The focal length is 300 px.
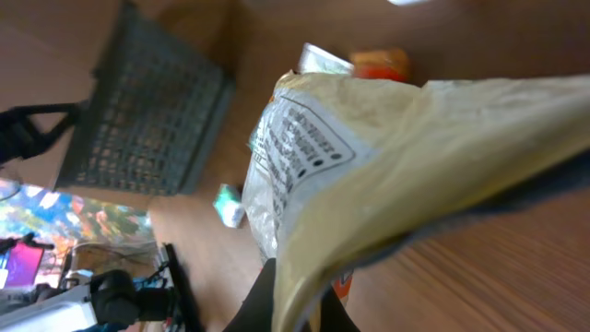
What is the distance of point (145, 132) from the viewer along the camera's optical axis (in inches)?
25.86

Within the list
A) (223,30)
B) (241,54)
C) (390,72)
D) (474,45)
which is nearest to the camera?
(474,45)

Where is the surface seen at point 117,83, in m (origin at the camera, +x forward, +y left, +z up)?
(0.595, 0.350, 0.163)

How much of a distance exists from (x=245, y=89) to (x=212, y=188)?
24.3 cm

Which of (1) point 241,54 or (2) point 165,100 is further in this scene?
(1) point 241,54

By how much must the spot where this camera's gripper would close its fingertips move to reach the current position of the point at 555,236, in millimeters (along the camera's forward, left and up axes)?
(113, -185, -15)

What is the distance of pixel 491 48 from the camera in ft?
0.929

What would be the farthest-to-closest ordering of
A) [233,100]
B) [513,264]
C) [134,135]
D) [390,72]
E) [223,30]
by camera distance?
[223,30] > [233,100] > [134,135] > [390,72] > [513,264]

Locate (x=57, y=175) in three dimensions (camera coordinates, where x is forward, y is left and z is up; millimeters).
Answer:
(589, 467, -22)

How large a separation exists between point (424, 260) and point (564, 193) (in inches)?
4.58

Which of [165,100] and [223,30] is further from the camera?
[223,30]

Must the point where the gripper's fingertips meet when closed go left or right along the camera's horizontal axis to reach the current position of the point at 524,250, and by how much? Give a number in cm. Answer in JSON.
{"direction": "right", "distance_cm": 17.2}

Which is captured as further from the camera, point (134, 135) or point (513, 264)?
point (134, 135)

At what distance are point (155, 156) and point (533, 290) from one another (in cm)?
69.0

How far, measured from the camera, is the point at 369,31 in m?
0.427

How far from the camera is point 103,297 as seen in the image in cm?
51.4

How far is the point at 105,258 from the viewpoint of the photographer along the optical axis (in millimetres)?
2498

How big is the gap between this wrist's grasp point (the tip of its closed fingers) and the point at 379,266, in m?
0.238

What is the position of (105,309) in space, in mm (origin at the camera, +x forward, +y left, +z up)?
(516, 325, -252)

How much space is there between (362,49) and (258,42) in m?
0.381

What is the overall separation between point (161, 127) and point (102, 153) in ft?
0.425

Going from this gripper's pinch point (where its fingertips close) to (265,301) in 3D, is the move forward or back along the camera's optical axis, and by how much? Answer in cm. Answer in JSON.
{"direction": "back", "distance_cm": 2.8}

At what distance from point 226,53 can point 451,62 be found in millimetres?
727

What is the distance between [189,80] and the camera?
681 mm

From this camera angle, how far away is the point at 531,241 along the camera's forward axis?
0.217 m

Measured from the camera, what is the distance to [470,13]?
311 millimetres

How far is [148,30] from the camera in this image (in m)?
0.603
